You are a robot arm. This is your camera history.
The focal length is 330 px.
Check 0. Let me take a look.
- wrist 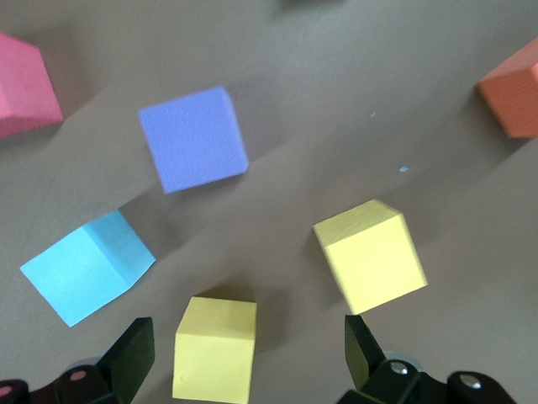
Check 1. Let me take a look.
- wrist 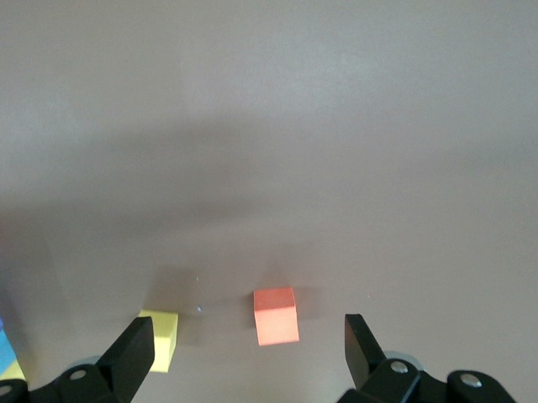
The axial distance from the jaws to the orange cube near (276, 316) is 30.2 centimeters.
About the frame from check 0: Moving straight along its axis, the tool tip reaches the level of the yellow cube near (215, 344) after 8.3 centimeters.
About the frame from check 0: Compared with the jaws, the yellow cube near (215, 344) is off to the left.
